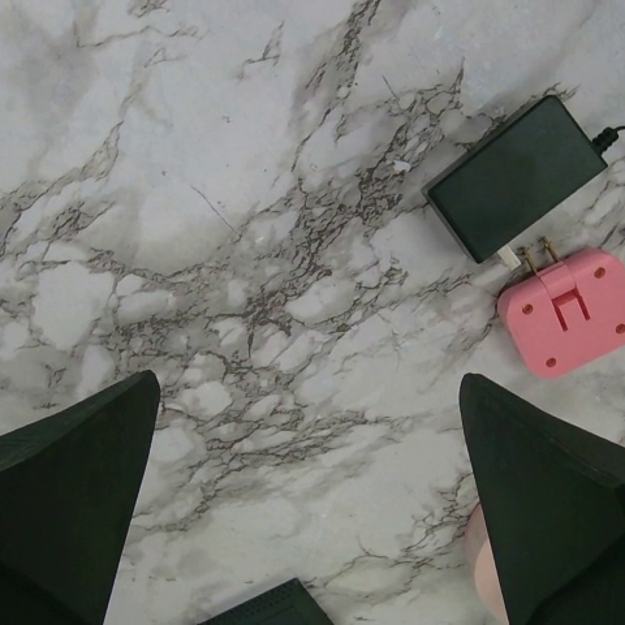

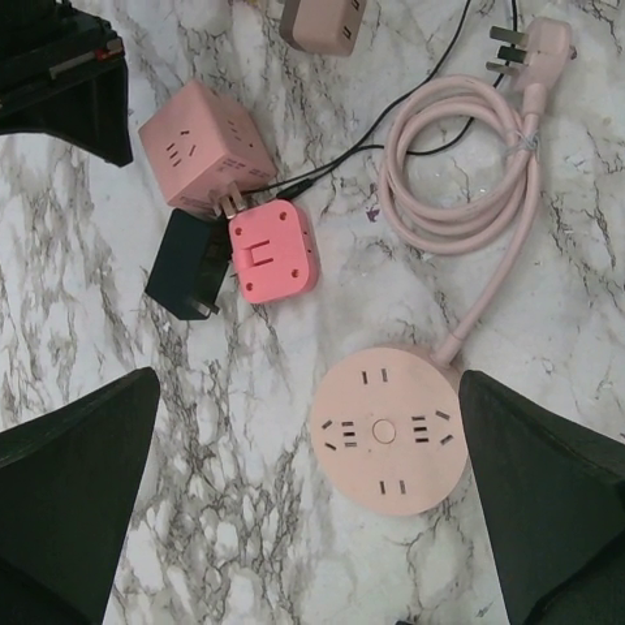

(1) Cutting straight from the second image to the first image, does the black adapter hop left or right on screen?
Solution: right
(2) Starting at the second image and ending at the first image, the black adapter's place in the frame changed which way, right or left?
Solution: right
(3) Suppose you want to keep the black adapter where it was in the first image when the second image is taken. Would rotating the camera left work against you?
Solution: no
